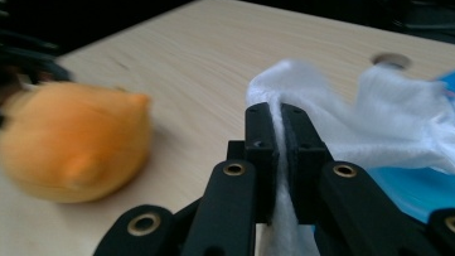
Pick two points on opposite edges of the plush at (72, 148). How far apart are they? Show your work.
Physical span: about 10.5 cm
Edge pixels: (64, 201), (82, 84)
Span in the image = sqrt((82 - 64)^2 + (201 - 84)^2) = 118 px
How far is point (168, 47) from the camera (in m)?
0.52
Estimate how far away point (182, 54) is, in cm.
48.2
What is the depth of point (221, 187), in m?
0.06
